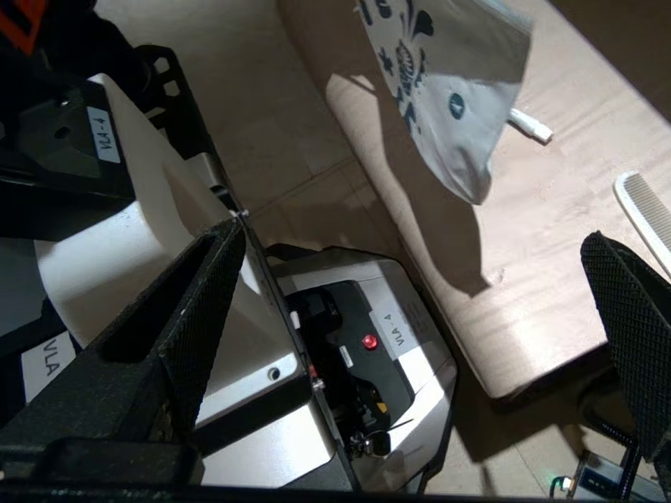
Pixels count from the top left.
does point x=62, y=229 sit closer to the lens than point x=662, y=64 does
1. Yes
2. No

1

Which object has the greater depth, point x=217, y=76 or point x=82, y=308?
1. point x=82, y=308
2. point x=217, y=76

2

How far into the scene is point x=126, y=124, counting from the camera?
1. 0.278m
2. 0.457m

1

In the actual world, point x=82, y=308 is how far from point x=354, y=374?
1. 0.419m
2. 0.637m
3. 0.276m
4. 0.181m

2

Does point x=354, y=374 fall at a range of less than 1.8m from the camera?
1. Yes
2. No

1

